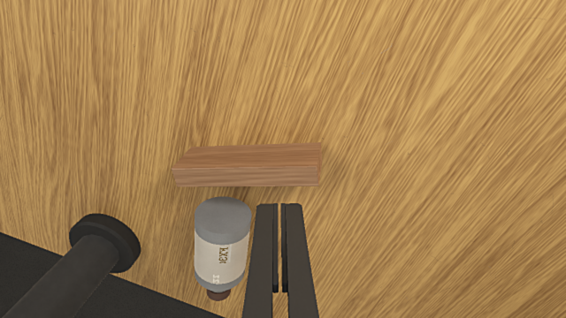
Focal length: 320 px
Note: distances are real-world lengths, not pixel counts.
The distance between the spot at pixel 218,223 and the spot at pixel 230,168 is 7.0 cm.
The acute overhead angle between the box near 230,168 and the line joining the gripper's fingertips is 7°.
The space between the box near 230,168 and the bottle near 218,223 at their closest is 3.7 cm.
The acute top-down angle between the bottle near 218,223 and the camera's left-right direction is 82°.
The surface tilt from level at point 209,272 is 6°.
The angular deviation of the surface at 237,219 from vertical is 0°.
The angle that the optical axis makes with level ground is 59°.
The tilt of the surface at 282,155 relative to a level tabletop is 90°.
